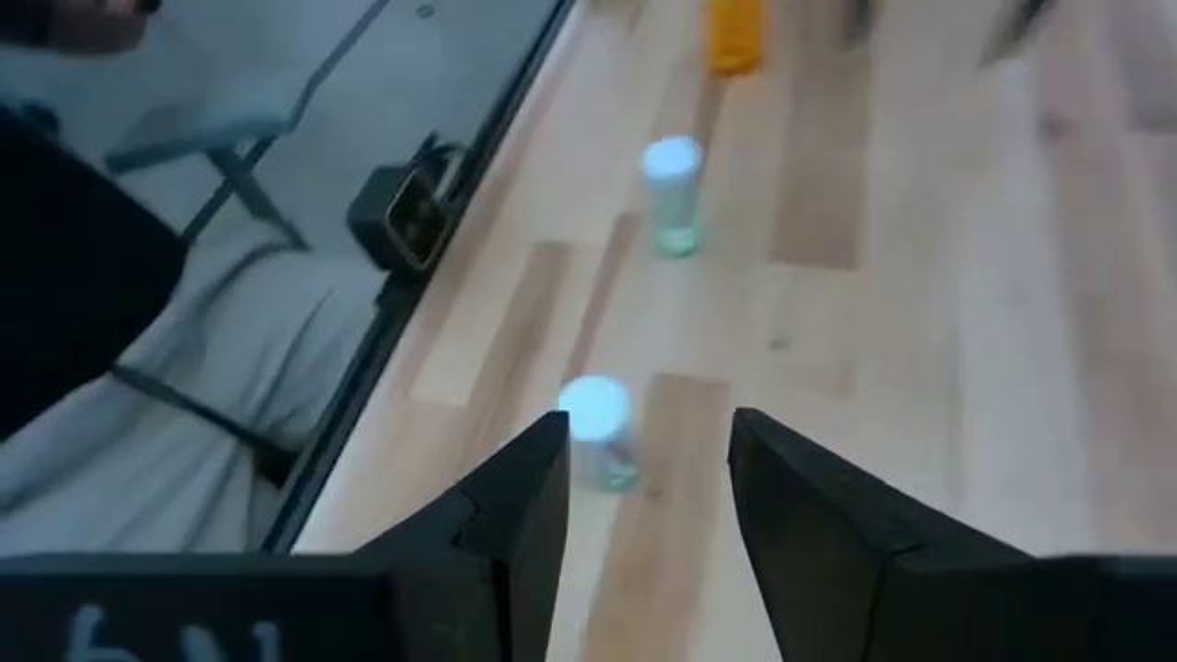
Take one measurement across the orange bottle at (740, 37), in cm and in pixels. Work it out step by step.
True size ≈ 3.4 cm
Endpoints: (708, 37), (762, 37)
Size in the image = 762 - 708 = 54 px
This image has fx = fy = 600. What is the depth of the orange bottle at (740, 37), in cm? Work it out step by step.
Distance = focal length · true size / size in the image = 600 · 3.4 / 54 = 37.8 cm
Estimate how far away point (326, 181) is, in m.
1.745
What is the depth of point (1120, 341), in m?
0.257
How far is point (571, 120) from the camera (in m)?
0.408
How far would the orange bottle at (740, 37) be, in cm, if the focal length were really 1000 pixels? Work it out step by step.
Distance = focal length · true size / size in the image = 1000 · 3.4 / 54 = 63.0 cm
